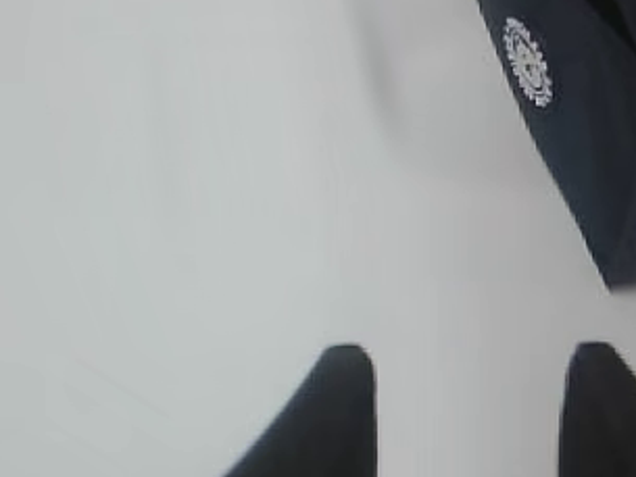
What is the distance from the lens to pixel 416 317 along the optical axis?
0.400 meters

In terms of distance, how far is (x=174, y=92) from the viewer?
50.3cm

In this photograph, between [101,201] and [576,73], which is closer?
[576,73]

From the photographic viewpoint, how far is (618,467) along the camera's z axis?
0.089 metres

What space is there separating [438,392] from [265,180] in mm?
131

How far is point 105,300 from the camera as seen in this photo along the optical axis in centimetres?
44.7

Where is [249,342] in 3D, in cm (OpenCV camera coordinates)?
(-2.6, 4.1, 41.6)

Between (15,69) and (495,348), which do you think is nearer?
(495,348)

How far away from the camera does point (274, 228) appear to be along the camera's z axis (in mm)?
442

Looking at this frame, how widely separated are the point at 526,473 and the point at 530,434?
0.014m

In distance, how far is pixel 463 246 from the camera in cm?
41.0

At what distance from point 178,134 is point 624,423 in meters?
0.407

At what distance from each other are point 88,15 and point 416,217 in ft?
0.757

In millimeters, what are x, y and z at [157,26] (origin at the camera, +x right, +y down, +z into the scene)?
(-82, -109, 531)

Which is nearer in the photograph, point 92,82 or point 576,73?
point 576,73

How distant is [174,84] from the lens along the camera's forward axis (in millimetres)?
505

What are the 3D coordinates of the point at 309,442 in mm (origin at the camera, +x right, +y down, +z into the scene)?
(-1, 18, 96)

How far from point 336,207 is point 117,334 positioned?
0.102 metres

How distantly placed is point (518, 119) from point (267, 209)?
115 mm

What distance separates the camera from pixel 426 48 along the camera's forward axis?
0.472m

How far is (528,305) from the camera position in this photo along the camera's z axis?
0.388 meters
